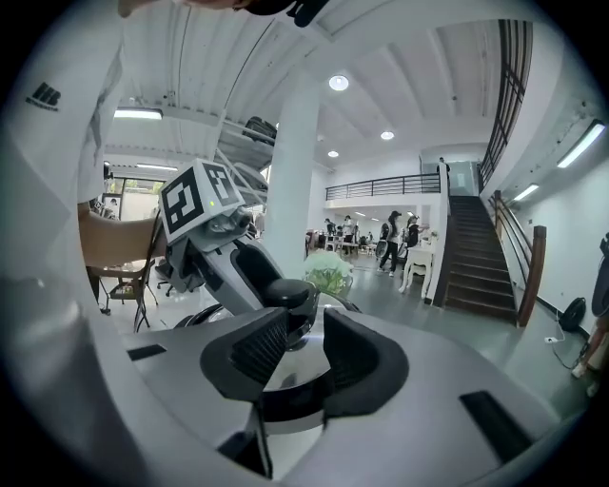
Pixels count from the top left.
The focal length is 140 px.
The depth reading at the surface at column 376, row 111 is 14.2 feet.
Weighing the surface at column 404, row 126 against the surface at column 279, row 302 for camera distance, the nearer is the surface at column 279, row 302.
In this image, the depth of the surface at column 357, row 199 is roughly 22.8 feet.
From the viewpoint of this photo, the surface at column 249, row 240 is 0.7 feet away.
